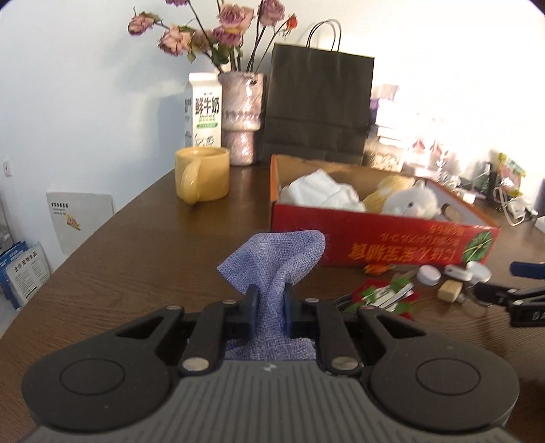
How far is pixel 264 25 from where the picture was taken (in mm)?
423

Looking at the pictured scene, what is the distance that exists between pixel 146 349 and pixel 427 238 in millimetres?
292

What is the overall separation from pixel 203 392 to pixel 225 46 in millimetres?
624

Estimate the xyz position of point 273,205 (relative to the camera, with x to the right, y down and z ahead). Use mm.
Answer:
(2, -21, 243)

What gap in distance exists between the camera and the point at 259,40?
0.462 metres

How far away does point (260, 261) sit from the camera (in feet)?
0.475

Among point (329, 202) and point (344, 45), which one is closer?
point (329, 202)

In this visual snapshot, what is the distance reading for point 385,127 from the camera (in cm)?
53.8

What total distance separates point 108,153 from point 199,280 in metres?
0.767

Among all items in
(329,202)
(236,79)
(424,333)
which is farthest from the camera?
(236,79)

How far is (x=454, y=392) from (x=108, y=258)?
31.7 cm

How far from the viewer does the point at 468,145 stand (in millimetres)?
655

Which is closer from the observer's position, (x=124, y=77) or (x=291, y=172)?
(x=291, y=172)

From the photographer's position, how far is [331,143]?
595 millimetres

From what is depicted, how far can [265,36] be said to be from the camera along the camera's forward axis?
555mm

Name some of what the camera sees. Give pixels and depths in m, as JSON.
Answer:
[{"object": "yellow mug", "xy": [201, 179], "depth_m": 0.388}, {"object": "white plush toy", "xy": [413, 202], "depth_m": 0.285}, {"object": "milk carton", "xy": [204, 112], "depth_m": 0.521}, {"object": "dark wood table", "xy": [136, 258], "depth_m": 0.261}, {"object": "black paper bag", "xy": [316, 109], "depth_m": 0.562}, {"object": "red cardboard box", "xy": [385, 238], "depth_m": 0.255}]

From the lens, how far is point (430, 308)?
0.715 ft

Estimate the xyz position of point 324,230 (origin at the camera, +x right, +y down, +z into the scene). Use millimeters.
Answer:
(54, 3, 251)
